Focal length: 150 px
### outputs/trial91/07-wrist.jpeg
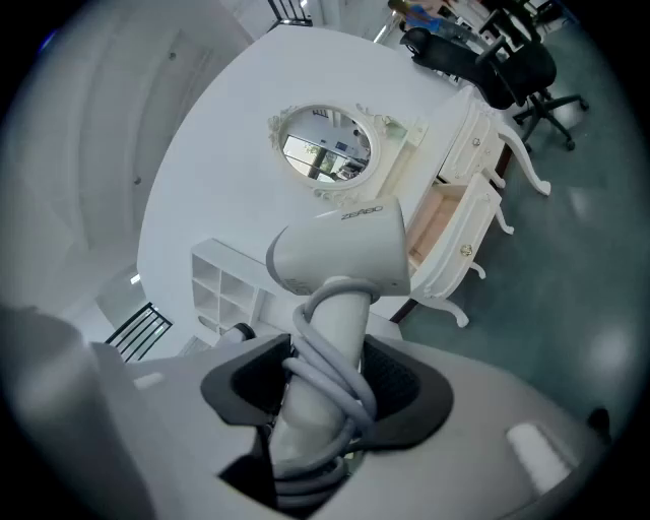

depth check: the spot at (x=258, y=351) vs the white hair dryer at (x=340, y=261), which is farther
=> Probably the white hair dryer at (x=340, y=261).
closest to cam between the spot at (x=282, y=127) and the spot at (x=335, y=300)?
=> That would be the spot at (x=335, y=300).
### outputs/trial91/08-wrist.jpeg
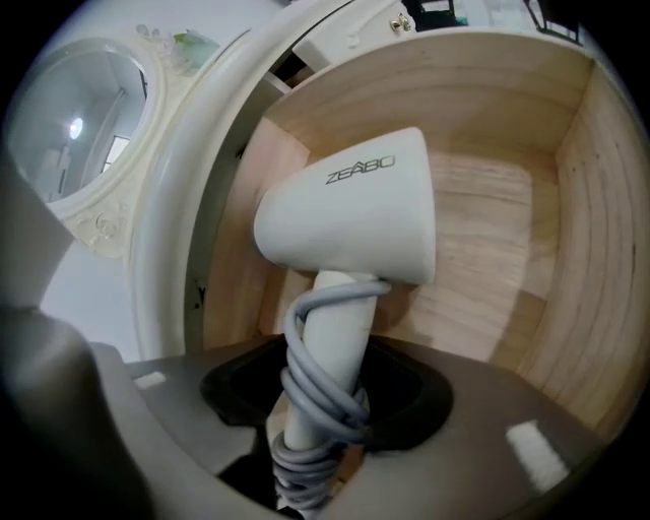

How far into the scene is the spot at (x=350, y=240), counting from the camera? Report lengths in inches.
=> About 2.6 inches from the camera.
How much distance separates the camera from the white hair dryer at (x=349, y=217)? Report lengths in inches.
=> Roughly 2.4 inches.
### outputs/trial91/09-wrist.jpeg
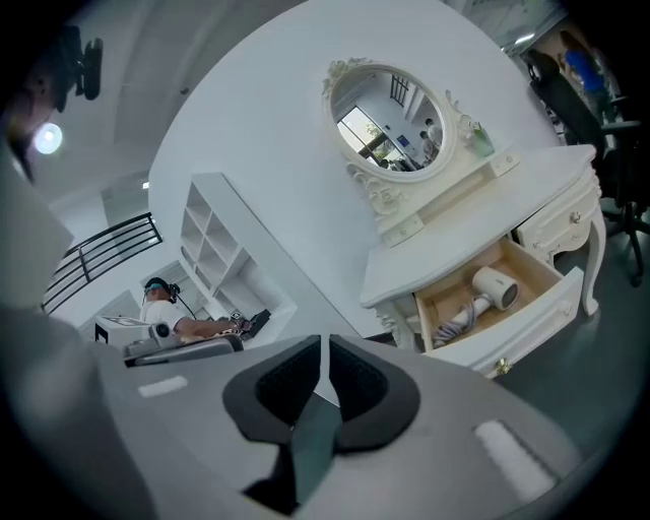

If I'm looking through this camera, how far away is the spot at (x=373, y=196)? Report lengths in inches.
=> I'd say 26.2 inches.
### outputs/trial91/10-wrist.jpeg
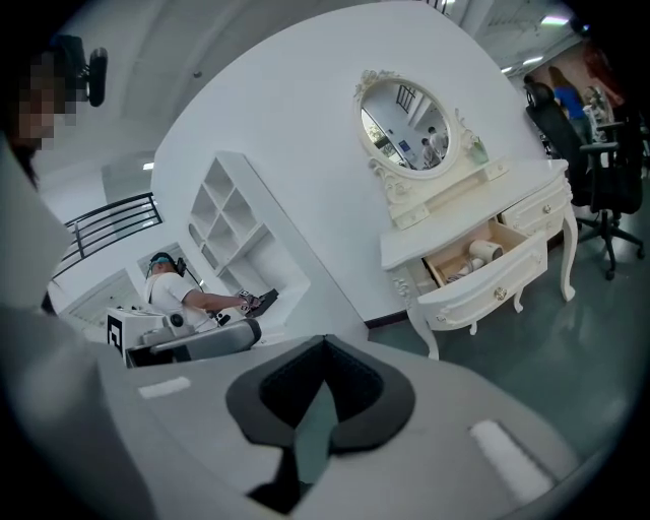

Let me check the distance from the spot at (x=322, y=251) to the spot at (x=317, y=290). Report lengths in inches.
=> Around 11.9 inches, point to point.
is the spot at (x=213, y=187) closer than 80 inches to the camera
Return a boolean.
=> true
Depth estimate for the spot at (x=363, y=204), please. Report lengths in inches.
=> Roughly 35.5 inches.
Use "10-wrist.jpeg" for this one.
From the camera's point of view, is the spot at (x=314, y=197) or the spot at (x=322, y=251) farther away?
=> It would be the spot at (x=322, y=251).
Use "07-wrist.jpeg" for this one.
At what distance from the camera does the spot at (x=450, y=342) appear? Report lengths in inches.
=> Depth: 29.6 inches.
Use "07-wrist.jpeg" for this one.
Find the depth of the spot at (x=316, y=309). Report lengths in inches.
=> That's 3.9 inches.
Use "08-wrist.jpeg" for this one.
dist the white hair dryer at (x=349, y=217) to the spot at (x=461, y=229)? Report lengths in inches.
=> I get 2.8 inches.
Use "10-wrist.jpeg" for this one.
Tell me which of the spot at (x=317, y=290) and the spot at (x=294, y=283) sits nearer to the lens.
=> The spot at (x=317, y=290) is closer.
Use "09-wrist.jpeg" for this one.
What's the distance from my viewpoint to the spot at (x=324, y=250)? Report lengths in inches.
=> About 37.3 inches.
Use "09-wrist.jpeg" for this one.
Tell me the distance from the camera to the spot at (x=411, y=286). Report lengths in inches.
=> The spot at (x=411, y=286) sits about 14.4 inches away.
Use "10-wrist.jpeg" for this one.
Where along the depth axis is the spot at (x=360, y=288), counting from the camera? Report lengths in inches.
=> The spot at (x=360, y=288) sits about 46.7 inches away.
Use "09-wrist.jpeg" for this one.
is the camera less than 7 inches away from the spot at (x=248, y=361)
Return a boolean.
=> true
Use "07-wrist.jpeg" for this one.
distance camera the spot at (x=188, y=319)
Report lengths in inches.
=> 69.4 inches from the camera.
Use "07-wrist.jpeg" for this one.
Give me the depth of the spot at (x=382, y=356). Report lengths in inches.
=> It's 3.0 inches away.
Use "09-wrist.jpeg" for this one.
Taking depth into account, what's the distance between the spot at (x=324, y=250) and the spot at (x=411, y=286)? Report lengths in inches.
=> 25.2 inches
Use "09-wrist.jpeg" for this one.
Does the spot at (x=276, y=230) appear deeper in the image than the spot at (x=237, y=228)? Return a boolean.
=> true
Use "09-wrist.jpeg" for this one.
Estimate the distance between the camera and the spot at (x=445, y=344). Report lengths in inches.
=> About 10.5 inches from the camera.
